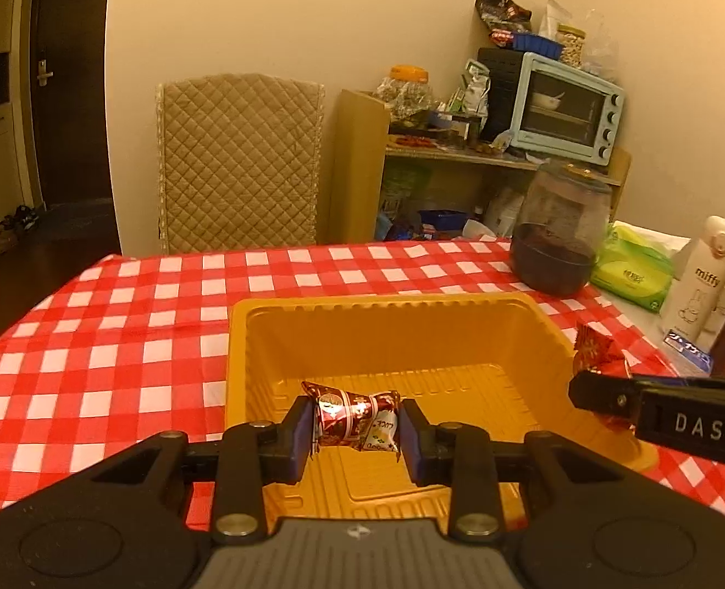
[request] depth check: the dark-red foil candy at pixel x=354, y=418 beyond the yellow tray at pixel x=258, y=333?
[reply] no
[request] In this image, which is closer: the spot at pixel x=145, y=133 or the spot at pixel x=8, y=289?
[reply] the spot at pixel x=145, y=133
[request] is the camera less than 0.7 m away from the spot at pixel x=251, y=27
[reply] no
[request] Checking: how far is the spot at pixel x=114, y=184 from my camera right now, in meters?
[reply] approx. 1.090 m
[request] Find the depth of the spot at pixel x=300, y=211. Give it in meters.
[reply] approx. 1.078 m
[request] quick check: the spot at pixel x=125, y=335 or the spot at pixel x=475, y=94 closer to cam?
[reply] the spot at pixel x=125, y=335
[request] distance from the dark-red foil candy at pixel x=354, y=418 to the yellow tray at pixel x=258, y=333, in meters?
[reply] approx. 0.186 m
